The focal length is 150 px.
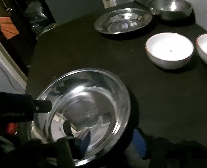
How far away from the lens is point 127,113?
0.170 metres

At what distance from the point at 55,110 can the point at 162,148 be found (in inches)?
7.72

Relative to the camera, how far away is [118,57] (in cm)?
31.1

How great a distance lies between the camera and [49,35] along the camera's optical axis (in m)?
0.507

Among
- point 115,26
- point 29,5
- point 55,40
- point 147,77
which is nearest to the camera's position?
point 147,77

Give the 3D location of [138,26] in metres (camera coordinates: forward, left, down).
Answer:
(0.371, -0.092, -0.156)

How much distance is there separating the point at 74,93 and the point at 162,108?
0.148m

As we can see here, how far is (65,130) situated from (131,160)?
0.100 m

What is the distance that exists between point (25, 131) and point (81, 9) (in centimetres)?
108.9

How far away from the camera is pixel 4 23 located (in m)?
1.287

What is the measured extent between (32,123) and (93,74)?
0.125 metres

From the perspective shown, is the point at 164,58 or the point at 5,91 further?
the point at 5,91

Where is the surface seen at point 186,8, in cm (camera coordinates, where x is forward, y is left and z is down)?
(32.4, -22.2, -21.2)

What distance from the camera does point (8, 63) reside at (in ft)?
2.740

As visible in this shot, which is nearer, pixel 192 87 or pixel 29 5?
pixel 192 87

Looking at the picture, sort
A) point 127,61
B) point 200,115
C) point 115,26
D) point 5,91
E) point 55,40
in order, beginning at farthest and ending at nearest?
1. point 5,91
2. point 55,40
3. point 115,26
4. point 127,61
5. point 200,115

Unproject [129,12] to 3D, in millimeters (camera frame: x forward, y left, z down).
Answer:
(407, -76, -214)

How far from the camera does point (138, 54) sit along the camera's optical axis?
0.987 ft

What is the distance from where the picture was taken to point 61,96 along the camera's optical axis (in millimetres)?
255

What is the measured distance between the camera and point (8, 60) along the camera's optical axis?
83.2 cm

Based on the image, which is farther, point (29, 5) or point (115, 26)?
point (29, 5)

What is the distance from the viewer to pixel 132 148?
18.1cm

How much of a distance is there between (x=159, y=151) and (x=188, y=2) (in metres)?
0.417
